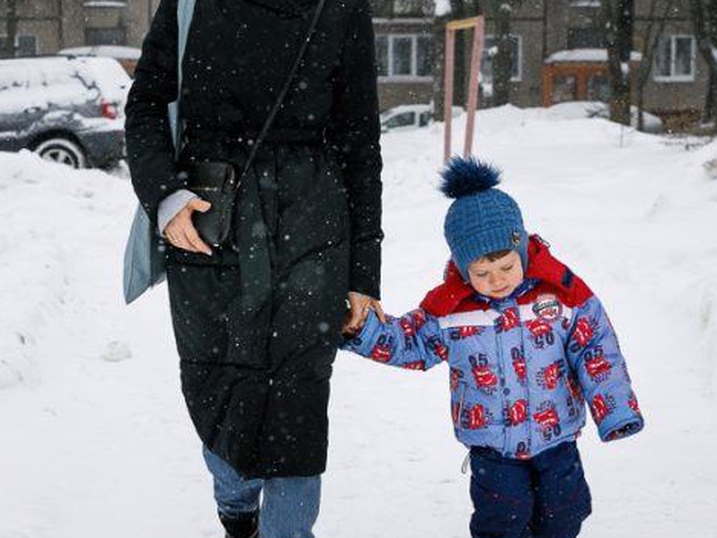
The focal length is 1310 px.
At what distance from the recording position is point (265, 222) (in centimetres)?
332

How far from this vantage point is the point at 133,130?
3451 mm

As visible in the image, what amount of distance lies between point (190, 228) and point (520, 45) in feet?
152

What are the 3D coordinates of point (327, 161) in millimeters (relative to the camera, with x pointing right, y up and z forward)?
(-81, 285, 3449)

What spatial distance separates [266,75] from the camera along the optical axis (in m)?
3.35

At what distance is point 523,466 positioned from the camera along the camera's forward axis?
365 cm

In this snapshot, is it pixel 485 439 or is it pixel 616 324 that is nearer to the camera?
pixel 485 439

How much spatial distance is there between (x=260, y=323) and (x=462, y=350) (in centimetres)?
63

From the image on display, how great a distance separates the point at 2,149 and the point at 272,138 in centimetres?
1484

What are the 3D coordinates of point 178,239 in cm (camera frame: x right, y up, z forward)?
(-46, 8, 331)

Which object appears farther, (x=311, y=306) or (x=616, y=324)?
(x=616, y=324)

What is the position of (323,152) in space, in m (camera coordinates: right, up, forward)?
(-0.09, 0.31, 3.45)

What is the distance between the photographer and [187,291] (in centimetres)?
341

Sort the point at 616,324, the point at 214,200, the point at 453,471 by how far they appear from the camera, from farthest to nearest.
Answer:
the point at 616,324 > the point at 453,471 > the point at 214,200

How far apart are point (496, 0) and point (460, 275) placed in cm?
2131

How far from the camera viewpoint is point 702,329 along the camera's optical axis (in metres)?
6.71

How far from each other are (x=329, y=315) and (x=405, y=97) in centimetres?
4611

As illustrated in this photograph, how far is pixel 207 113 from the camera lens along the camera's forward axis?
11.2ft

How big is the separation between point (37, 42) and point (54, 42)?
691 mm

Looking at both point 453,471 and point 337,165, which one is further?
point 453,471

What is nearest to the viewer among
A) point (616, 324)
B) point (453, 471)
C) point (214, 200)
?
point (214, 200)

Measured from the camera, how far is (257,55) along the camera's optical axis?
3342 mm

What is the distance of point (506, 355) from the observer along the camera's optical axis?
362 centimetres
